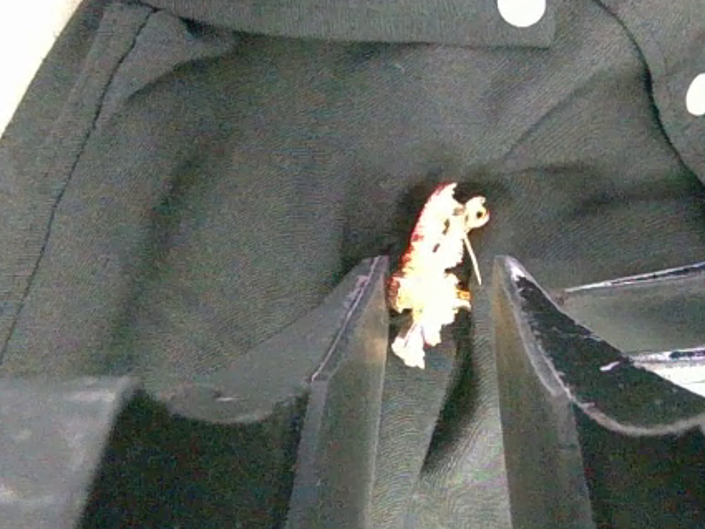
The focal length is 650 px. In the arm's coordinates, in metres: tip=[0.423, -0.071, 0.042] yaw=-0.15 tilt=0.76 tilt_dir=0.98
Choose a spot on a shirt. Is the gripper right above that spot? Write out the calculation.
Shirt: pixel (647, 15)
Where the gripper would land: (420, 259)
Error right in the picture ≈ 0.058 m
Error up in the picture ≈ 0.059 m
Picture right, in the arm's axes = (cos(yaw), sin(yaw)) = (cos(-0.15), sin(-0.15)) = (0.989, -0.149)
Picture up, in the arm's axes = (-sin(yaw), cos(yaw)) = (0.149, 0.989)
Move = error right × picture right + error up × picture up = 0.058 × (0.989, -0.149) + 0.059 × (0.149, 0.989) = (0.066, 0.050) m
New position = tip + move = (0.423, -0.071) + (0.066, 0.050) = (0.489, -0.021) m
Length of the move = √(0.066² + 0.050²) = 0.083 m
Lined up (within 0.02 m)? 0.083 ≥ 0.02, so no
